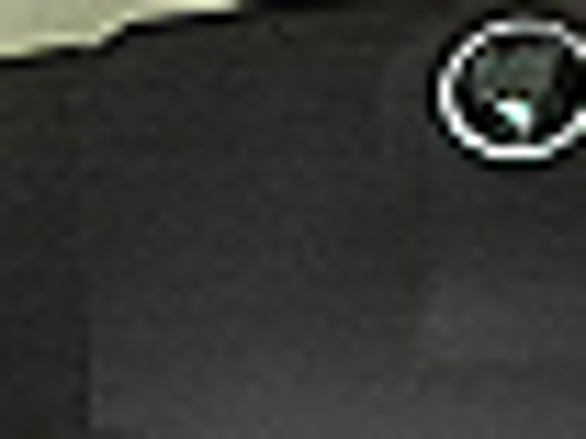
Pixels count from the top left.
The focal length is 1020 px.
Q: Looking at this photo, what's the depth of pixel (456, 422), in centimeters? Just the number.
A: 39.2
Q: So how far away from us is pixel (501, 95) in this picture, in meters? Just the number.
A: 0.399
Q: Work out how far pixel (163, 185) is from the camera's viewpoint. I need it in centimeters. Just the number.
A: 41.8
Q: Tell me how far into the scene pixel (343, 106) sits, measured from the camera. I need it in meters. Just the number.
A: 0.416
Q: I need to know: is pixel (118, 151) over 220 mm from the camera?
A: Yes.
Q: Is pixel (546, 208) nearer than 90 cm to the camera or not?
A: Yes.
